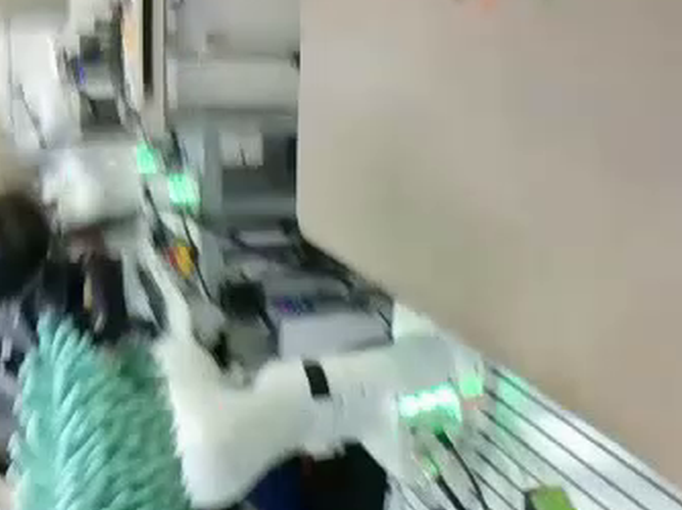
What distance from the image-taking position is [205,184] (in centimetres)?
247.7

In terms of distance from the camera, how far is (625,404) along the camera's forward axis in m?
0.507

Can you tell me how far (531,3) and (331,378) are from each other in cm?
48.7

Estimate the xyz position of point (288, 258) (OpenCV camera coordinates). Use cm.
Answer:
(-17.9, 0.9, 256.3)

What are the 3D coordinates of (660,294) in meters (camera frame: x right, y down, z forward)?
(0.219, 0.025, 0.478)

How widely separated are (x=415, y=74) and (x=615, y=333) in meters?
0.375

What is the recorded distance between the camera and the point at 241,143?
2648 millimetres

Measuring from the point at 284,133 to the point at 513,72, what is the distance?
2091 mm

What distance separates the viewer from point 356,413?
87.3 cm

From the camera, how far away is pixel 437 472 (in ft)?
2.918

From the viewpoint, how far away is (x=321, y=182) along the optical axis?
992 mm

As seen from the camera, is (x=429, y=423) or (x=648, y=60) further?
(x=429, y=423)

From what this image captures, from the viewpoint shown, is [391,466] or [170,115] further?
[170,115]

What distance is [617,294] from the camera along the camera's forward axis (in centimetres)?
52.6

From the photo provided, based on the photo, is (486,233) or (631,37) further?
(486,233)

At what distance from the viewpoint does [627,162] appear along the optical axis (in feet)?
1.665

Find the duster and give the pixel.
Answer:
[107,486]

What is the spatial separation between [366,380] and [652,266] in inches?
18.29
